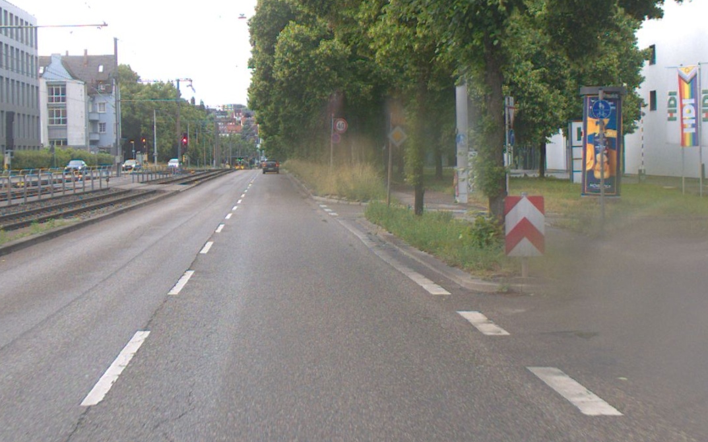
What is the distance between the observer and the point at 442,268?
15.7 meters

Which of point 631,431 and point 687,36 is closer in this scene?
point 631,431

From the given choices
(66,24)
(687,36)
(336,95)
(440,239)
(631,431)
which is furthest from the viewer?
(687,36)

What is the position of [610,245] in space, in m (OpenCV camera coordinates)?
(4.84, 0.43, 20.43)

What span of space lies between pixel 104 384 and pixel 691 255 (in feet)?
41.6

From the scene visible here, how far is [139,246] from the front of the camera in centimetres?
1875

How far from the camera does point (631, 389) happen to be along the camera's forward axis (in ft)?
24.6

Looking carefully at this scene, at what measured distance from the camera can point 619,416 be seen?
21.9 ft

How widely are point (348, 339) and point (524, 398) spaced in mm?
2432

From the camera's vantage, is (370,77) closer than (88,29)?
No

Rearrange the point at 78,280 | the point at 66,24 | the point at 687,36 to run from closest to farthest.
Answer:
the point at 78,280
the point at 66,24
the point at 687,36

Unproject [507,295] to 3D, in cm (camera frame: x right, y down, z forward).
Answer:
(176, 81, 1248)

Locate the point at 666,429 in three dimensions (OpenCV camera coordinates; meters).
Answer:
(1.81, 1.15, 6.35)

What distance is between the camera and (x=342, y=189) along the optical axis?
142ft

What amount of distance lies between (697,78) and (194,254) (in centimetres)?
4467

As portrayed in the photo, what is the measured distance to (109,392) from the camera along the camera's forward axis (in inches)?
275

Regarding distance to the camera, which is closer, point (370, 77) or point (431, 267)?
point (431, 267)

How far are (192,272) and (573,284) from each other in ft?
17.1

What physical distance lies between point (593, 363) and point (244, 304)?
4283mm

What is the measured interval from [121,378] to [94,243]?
12.4 metres

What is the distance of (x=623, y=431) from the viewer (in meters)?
6.28

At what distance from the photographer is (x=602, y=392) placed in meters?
7.31

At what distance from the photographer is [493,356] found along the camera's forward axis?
8.64m
